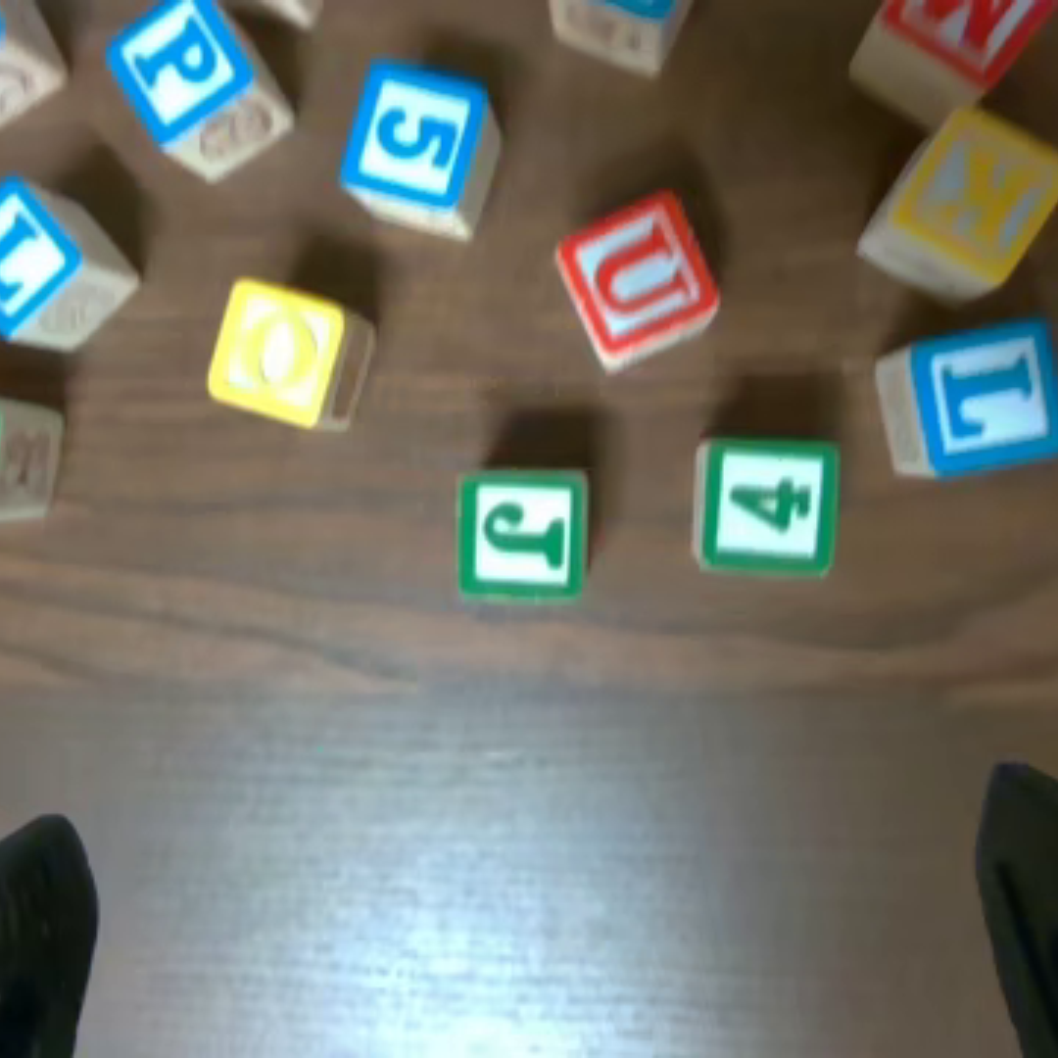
The depth of the blue-lettered cube located at <36, 265> is 0.24 m.
A grasp on the red-lettered block located at <633, 265> requires a jaw opening of about 0.03 m.
The yellow-faced cube located at <965, 210> measures 0.03 m across.
The distance from the camera to the red-lettered block located at <633, 265> is 0.22 m.
